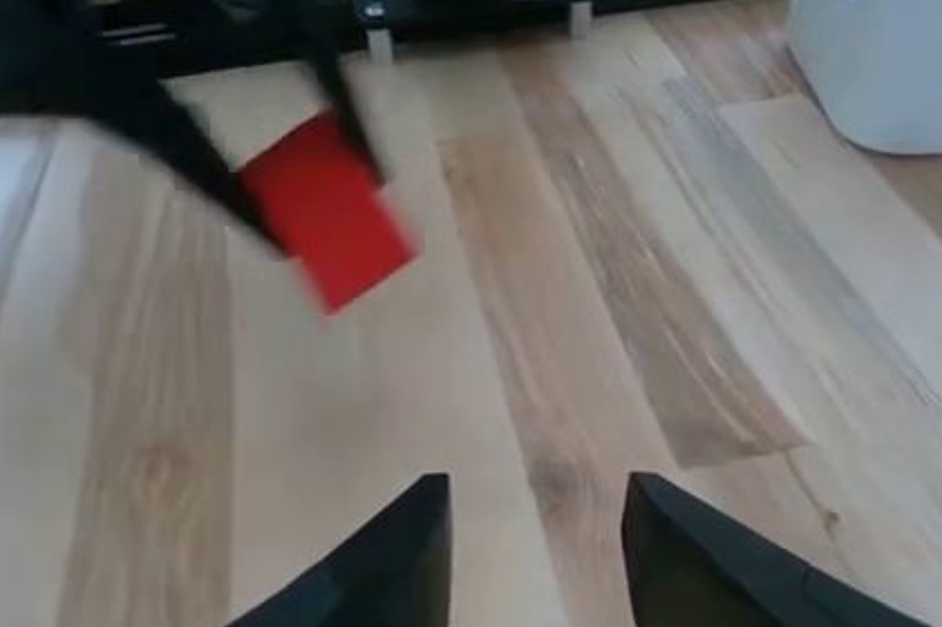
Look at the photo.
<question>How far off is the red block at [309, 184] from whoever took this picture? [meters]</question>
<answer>0.195 meters</answer>
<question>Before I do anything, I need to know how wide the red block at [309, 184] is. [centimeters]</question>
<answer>2.9 centimeters</answer>
